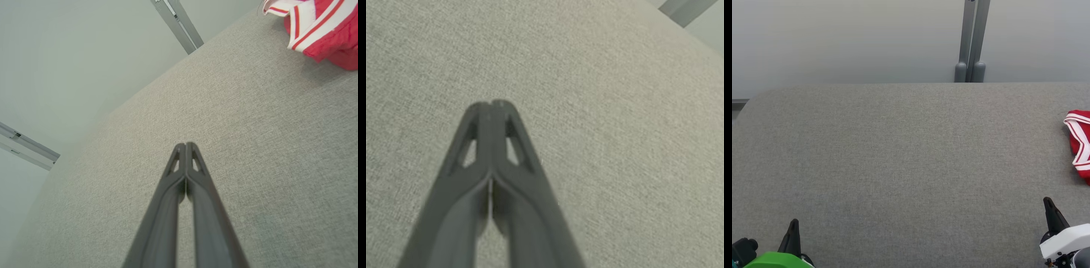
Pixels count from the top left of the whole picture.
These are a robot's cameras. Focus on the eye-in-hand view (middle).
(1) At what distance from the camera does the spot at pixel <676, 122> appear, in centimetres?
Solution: 34.7 centimetres
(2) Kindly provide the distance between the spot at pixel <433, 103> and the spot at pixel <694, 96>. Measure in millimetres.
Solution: 267 millimetres
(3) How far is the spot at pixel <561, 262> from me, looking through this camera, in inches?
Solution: 2.6 inches
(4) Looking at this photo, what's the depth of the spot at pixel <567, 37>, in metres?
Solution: 0.318 metres
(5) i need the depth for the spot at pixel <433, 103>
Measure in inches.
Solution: 8.3 inches
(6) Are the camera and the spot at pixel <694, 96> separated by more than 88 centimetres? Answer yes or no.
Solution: no
